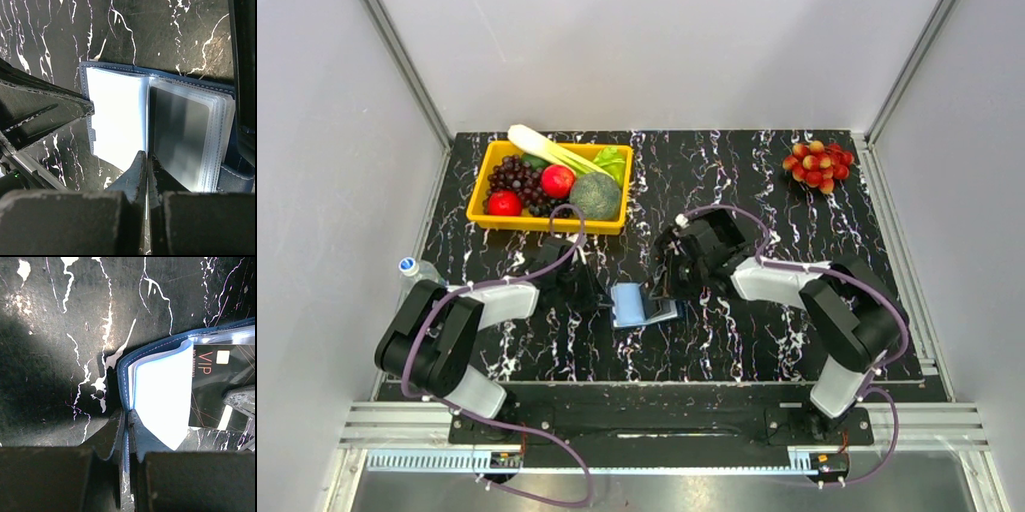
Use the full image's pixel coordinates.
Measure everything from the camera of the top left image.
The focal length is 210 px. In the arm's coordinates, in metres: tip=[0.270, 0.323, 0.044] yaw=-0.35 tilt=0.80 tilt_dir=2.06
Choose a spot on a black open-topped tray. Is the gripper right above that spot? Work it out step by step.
Black open-topped tray: pixel (254, 79)
Spot straight below the gripper: (165, 145)
Offset right in the picture ≈ 0.063 m
Offset up in the picture ≈ 0.059 m
Picture right, in the arm's axes = (cos(yaw), sin(yaw)) = (cos(-0.35), sin(-0.35)) = (0.939, -0.343)
Picture up, in the arm's axes = (-sin(yaw), cos(yaw)) = (0.343, 0.939)
Move = offset right × picture right + offset up × picture up = 0.063 × (0.939, -0.343) + 0.059 × (0.343, 0.939) = (0.079, 0.034) m
Target = tip + move = (0.270, 0.323) + (0.079, 0.034) = (0.349, 0.357) m
Distance to move = √(0.079² + 0.034²) = 0.086 m
Lined up (within 0.02 m)? 0.086 ≥ 0.02, so no
